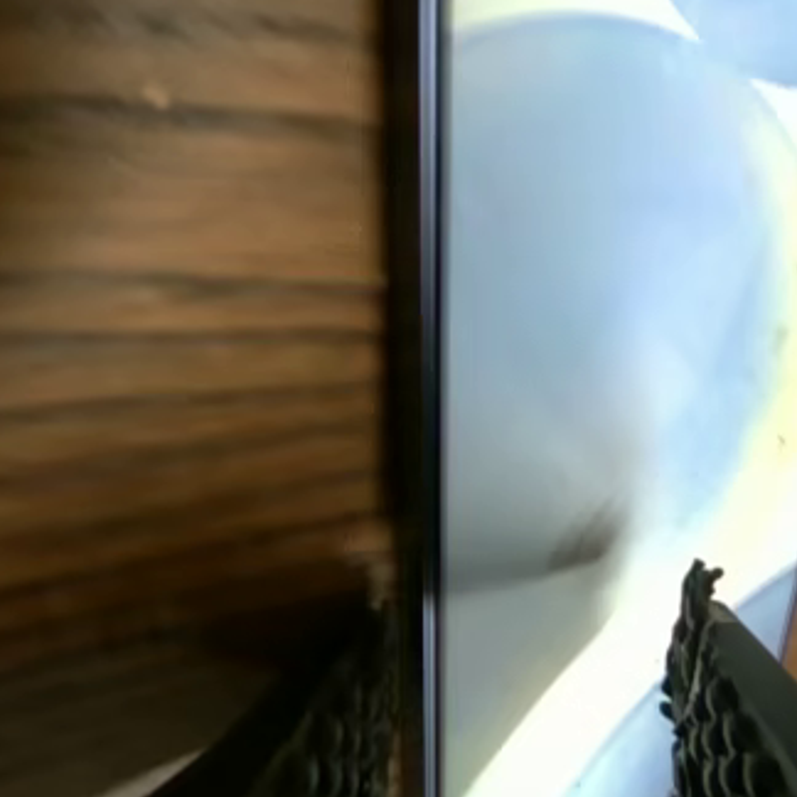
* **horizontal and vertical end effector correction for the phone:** right 0.6 inches, then up 2.3 inches
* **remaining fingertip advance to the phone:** 0.8 inches
